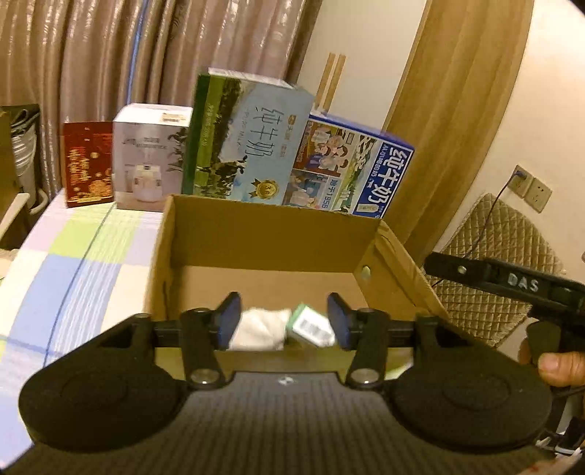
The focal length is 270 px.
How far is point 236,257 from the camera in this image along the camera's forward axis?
422 millimetres

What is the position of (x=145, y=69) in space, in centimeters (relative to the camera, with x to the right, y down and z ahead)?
(-66.2, -76.6, 100.0)

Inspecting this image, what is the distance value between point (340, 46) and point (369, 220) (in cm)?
79.7

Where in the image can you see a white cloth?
[260,327]

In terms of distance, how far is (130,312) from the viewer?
31.7 cm

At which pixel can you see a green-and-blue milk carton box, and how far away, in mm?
[249, 143], 460 mm

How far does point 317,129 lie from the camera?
0.515 meters

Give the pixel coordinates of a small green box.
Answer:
(311, 325)

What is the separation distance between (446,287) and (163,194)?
0.944 meters

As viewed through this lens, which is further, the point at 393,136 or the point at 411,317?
the point at 393,136

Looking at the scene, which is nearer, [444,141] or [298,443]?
[298,443]

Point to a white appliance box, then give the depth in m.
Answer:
(150, 157), 0.424 m

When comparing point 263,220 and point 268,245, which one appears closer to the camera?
point 263,220

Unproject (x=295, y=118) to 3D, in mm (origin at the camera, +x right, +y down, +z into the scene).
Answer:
(18, -198, 452)

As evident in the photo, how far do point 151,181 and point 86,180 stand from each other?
13.9 centimetres

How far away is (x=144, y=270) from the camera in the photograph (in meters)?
0.383

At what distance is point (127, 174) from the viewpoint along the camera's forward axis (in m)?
0.430

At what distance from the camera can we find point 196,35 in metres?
1.002

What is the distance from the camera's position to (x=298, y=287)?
0.447m

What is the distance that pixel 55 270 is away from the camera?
310 mm

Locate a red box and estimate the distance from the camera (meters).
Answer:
(88, 164), 0.398 meters

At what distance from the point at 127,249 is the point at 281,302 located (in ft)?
0.885

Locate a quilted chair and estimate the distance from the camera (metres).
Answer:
[507, 236], 0.669 metres
